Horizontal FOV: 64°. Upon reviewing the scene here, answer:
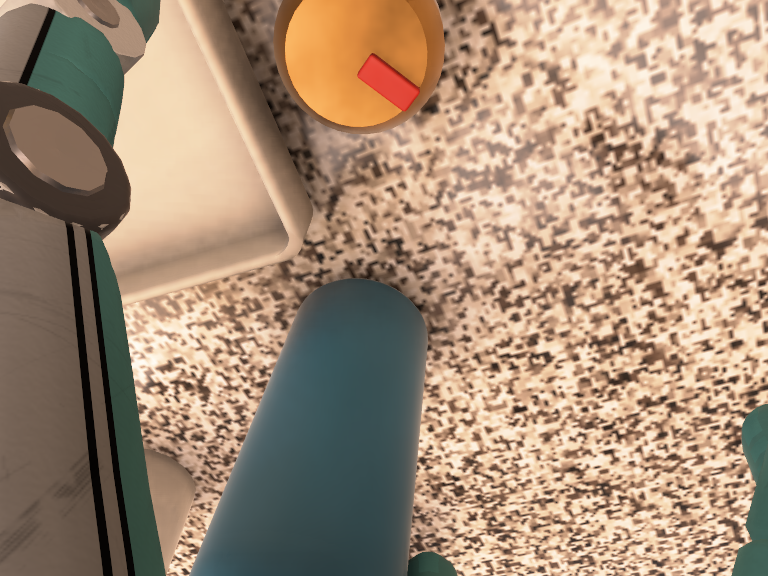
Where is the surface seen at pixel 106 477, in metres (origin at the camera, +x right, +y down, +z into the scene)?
(-0.021, 0.014, 0.047)

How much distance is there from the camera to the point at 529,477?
1.066ft

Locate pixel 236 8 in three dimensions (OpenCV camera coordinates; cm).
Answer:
(-5.0, -9.5, 20.9)

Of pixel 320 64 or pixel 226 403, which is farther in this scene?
pixel 226 403

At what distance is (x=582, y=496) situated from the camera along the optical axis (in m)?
0.330

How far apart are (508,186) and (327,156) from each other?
0.231ft

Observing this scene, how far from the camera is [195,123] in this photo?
227mm

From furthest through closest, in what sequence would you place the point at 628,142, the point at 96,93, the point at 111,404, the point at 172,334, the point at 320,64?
the point at 172,334, the point at 628,142, the point at 320,64, the point at 96,93, the point at 111,404

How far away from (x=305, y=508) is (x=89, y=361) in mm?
122

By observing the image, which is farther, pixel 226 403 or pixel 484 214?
pixel 226 403

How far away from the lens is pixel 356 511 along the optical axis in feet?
0.545

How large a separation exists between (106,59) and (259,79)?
15.0 cm

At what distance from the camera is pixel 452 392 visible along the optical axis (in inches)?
11.66

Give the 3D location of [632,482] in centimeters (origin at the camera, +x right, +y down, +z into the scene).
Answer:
(13.0, 10.1, 32.2)

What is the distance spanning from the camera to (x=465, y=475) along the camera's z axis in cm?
32.7

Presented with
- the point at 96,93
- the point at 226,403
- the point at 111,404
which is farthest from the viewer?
the point at 226,403

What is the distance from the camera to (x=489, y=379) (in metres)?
0.290

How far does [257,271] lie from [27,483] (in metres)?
0.226

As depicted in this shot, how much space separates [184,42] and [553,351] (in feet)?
0.642

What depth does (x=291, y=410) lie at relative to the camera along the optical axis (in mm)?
195

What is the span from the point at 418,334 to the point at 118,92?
18.3cm

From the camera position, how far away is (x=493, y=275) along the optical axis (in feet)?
0.852
